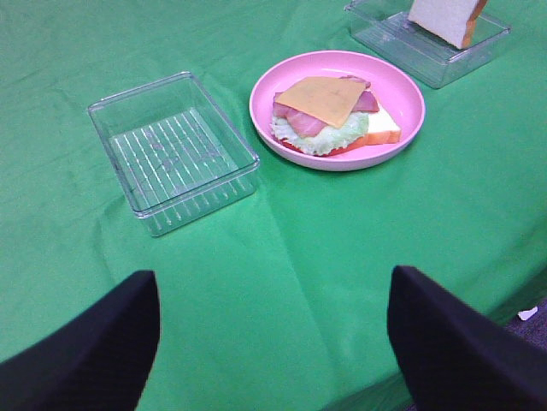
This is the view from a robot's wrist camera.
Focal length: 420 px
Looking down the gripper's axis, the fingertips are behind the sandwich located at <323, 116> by 371 millimetres.
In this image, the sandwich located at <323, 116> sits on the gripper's right.
